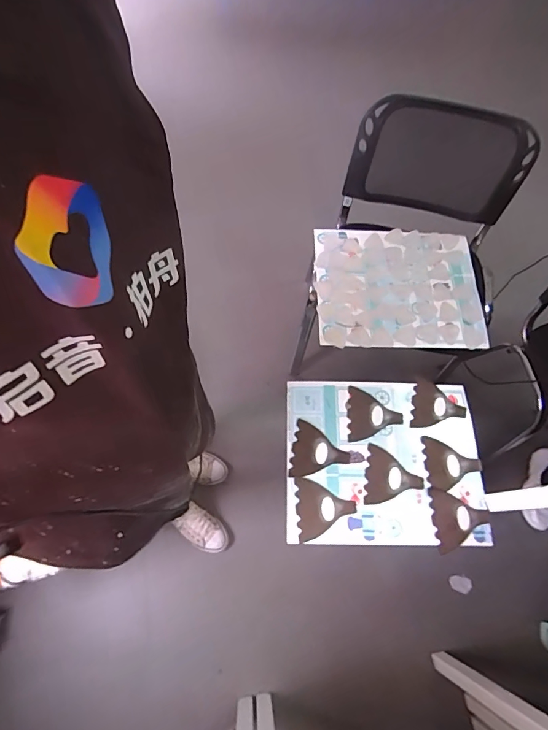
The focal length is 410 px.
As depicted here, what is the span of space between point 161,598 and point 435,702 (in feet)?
2.711

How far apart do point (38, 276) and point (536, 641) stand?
63.10 inches

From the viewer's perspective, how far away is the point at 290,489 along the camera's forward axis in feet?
3.102

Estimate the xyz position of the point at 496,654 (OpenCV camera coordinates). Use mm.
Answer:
(645, 839, 1200)

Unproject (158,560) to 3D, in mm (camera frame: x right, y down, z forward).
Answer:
(-353, 599, 1269)

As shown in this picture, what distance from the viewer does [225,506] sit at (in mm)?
1352

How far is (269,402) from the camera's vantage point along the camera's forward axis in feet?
4.995

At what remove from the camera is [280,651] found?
1176 mm

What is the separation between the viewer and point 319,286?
116.6cm

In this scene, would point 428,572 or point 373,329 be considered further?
point 428,572

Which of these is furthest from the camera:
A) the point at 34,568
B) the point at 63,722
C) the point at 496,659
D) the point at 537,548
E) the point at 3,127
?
the point at 537,548

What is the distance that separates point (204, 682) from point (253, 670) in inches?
5.28

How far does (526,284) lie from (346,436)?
76.8cm

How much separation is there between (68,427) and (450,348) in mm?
1070

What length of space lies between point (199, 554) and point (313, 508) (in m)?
0.552

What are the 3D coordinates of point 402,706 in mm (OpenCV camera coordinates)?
(359, 954, 1155)

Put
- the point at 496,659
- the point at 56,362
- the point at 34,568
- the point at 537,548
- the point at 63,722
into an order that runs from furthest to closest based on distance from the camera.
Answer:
the point at 537,548
the point at 496,659
the point at 63,722
the point at 34,568
the point at 56,362

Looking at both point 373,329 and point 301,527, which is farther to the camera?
point 373,329

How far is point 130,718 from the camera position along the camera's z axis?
1.077m

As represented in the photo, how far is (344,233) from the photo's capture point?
1.258m

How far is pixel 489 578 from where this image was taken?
1.317 metres

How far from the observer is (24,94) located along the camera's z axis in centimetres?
19.5

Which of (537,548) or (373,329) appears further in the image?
(537,548)
